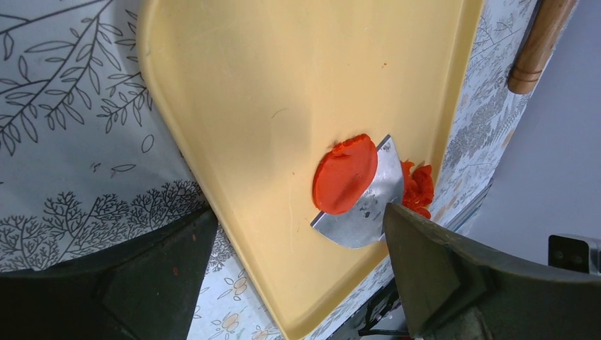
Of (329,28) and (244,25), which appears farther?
(329,28)

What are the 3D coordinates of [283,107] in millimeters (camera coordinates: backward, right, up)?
(-146, -9, 32)

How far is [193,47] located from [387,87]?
133mm

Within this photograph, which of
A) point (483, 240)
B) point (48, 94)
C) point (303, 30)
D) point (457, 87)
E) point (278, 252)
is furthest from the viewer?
point (483, 240)

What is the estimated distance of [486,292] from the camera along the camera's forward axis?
6.6 centimetres

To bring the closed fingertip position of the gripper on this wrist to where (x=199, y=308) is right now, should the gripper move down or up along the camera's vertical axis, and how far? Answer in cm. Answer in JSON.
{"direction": "down", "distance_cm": 6.3}

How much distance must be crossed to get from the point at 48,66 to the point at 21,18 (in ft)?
0.04

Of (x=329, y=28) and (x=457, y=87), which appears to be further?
(x=457, y=87)

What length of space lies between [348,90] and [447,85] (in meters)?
0.13

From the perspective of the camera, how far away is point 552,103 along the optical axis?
20.24 inches

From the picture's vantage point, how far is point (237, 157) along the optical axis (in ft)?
0.47

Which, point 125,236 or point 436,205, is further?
point 436,205

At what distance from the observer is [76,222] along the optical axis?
0.362ft

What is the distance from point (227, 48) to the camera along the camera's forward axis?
114mm

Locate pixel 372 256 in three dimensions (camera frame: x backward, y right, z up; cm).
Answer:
(-33.8, 7.8, -9.3)

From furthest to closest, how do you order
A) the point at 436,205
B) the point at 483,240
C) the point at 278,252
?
the point at 483,240 → the point at 436,205 → the point at 278,252

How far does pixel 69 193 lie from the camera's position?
4.10 inches

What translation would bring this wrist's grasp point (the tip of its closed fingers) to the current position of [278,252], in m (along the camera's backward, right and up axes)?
(-0.057, -0.014, -0.035)

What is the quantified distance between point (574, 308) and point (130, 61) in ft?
0.41

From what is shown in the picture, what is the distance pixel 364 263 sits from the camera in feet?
1.10

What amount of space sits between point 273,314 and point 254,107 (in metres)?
0.17

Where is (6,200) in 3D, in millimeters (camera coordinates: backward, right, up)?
(-93, -91, -9)

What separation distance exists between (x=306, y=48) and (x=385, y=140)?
11.4 centimetres

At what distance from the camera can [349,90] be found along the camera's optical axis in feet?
0.57

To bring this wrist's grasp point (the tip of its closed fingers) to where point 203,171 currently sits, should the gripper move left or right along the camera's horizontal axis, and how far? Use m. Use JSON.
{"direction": "left", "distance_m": 0.041}

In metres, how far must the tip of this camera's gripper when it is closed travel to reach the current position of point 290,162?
0.03

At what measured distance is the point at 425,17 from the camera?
0.626ft
